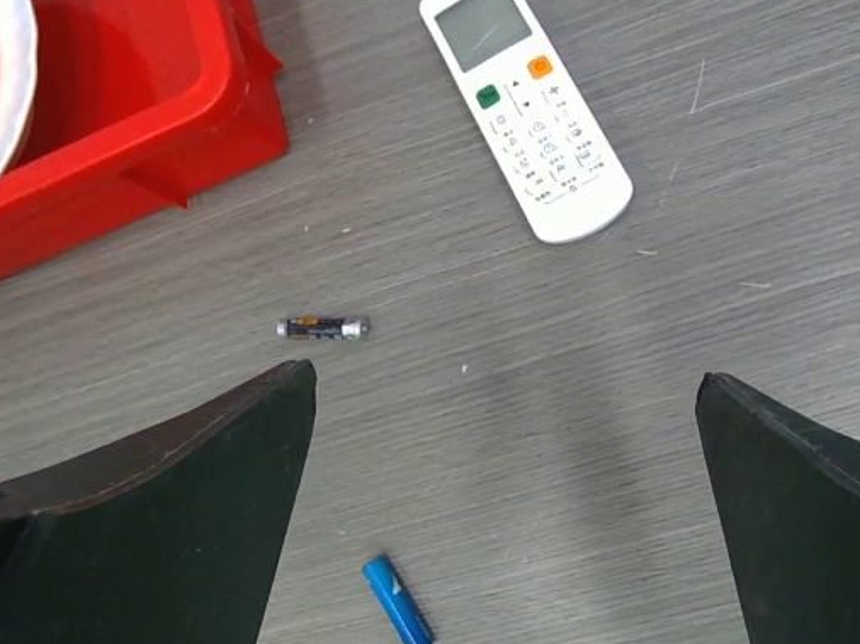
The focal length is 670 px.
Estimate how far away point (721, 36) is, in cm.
30.4
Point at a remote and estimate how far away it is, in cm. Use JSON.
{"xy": [565, 172], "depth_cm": 28.2}
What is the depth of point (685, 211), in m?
0.292
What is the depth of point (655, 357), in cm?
28.3
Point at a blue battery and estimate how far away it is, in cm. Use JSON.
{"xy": [379, 571], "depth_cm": 28.0}
